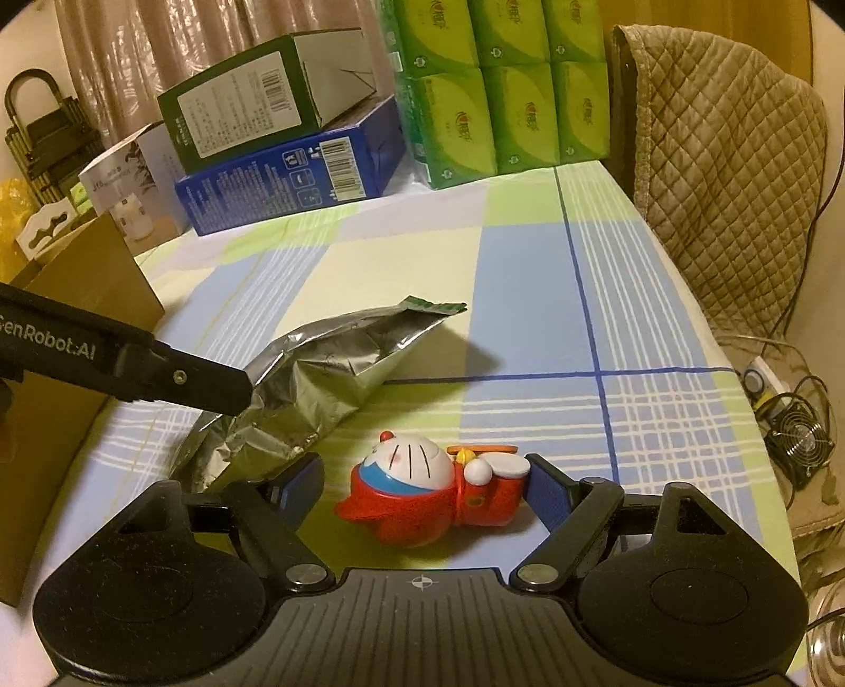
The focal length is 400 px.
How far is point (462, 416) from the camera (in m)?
0.204
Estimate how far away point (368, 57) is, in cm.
48.4
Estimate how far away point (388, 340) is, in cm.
17.0
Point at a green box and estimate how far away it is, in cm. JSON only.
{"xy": [520, 94], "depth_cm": 34.4}
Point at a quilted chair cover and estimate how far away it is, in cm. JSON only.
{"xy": [729, 151], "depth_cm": 38.0}
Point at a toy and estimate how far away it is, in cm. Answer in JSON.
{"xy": [409, 490], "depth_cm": 11.8}
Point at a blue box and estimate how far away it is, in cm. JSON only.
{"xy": [347, 163], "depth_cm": 38.5}
